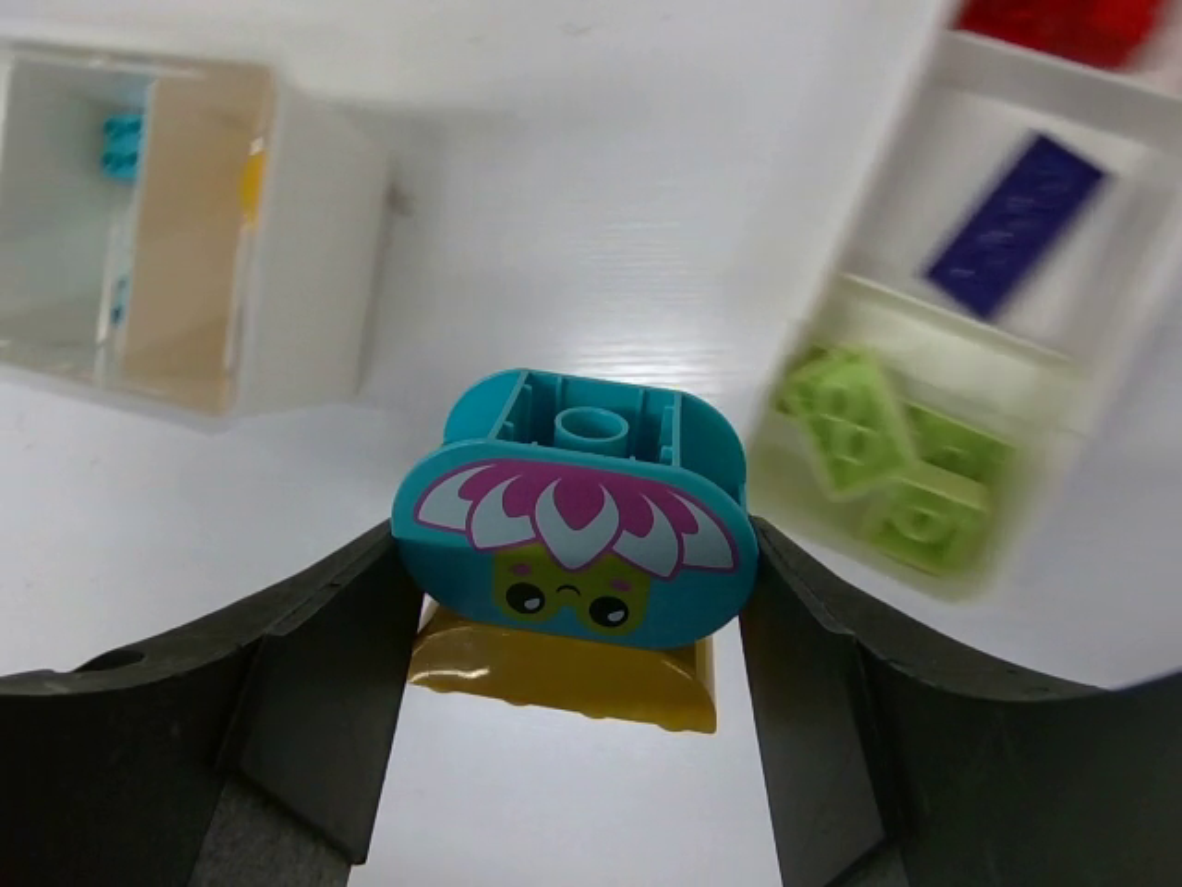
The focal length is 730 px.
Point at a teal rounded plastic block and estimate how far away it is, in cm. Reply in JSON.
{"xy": [577, 509], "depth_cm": 11.8}
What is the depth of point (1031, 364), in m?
0.275
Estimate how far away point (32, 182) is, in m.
0.343
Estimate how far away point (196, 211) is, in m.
0.334
